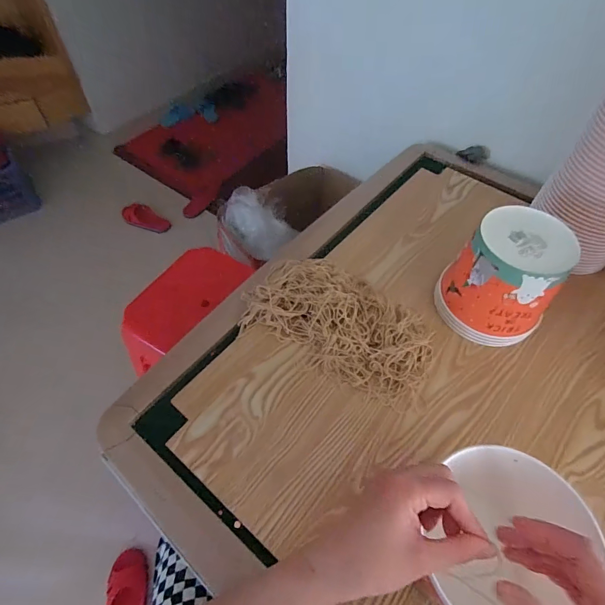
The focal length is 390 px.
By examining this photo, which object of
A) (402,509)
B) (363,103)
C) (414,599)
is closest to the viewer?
(402,509)

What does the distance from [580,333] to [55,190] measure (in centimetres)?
135.5

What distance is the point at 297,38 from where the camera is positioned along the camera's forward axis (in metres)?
1.021

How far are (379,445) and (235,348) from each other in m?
0.250

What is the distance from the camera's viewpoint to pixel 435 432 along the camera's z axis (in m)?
0.533

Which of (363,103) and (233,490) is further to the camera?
(363,103)

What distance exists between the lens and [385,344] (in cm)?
57.8

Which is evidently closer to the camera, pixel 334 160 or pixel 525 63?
pixel 525 63

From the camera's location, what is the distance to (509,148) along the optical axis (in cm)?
87.3

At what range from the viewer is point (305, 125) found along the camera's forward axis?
1.187 meters

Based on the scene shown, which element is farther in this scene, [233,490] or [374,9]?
[374,9]

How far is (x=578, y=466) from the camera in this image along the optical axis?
20.05 inches

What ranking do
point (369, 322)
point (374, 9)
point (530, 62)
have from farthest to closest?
point (374, 9) → point (530, 62) → point (369, 322)

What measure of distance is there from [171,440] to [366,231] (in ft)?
1.608

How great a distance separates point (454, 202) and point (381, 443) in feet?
1.701

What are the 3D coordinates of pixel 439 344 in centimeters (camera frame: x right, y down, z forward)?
(21.5, 6.5, 61.1)

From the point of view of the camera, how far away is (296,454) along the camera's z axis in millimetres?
512

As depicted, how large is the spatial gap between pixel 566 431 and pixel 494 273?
0.786 feet

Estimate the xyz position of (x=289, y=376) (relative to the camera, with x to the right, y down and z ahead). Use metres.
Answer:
(-0.019, 0.108, 0.570)

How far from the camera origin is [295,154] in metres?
1.264

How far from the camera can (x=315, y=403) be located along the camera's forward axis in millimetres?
548

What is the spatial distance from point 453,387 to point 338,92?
0.884m

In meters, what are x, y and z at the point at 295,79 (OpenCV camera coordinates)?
(-0.021, -0.632, 1.104)
